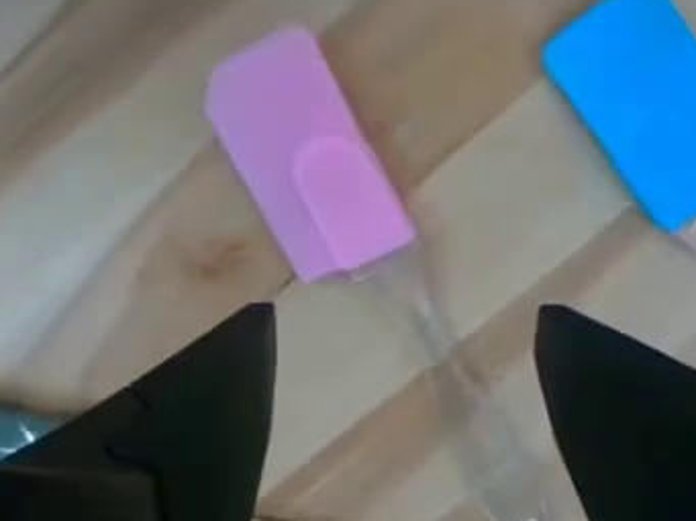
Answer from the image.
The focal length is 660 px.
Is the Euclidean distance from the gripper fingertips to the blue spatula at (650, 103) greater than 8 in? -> no
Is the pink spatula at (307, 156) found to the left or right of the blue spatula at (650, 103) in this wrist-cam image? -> left
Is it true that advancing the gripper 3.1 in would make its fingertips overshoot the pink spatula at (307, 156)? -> yes
